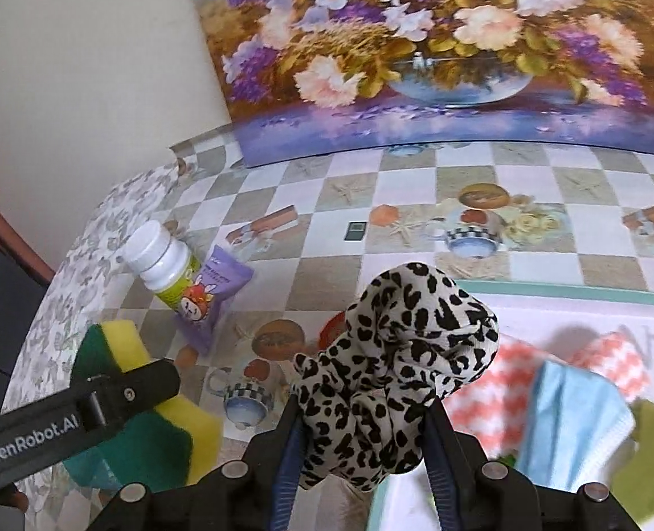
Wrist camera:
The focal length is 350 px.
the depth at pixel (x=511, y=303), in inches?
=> 9.3 in or so.
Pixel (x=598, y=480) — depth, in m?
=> Roughly 0.141 m from the viewpoint.
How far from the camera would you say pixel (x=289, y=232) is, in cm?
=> About 38.1 cm.
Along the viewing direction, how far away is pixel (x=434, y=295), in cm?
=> About 10.2 cm.
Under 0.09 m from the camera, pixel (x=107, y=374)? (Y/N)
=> N
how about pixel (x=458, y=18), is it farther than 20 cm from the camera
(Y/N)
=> Y
